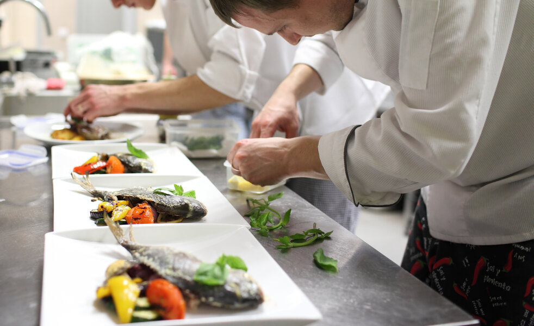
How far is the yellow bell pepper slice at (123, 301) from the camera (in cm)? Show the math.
Opposite edges: (113, 276), (130, 322)
Real span ≈ 6.6 cm
Span in the image = √((130 - 113)² + (322 - 276)²) = 49 px
Focal length ≈ 460 px
Distance = focal length × real span / span in the image = 460 × 6.6 / 49 = 62.0 cm
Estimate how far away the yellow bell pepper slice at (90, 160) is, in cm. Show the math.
Opposite edges: (83, 163), (98, 157)
Real span ≈ 4.8 cm
Span in the image = √((98 - 83)² + (163 - 157)²) = 16 px
Distance = focal length × real span / span in the image = 460 × 4.8 / 16 = 138.0 cm
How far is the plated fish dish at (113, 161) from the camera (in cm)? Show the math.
Opposite edges: (73, 168), (154, 166)
Real span ≈ 23.1 cm
Span in the image = √((154 - 73)² + (168 - 166)²) = 81 px
Distance = focal length × real span / span in the image = 460 × 23.1 / 81 = 131.2 cm
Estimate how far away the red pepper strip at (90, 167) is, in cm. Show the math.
Opposite edges: (72, 171), (108, 164)
Real span ≈ 9.9 cm
Span in the image = √((108 - 72)² + (171 - 164)²) = 37 px
Distance = focal length × real span / span in the image = 460 × 9.9 / 37 = 123.1 cm
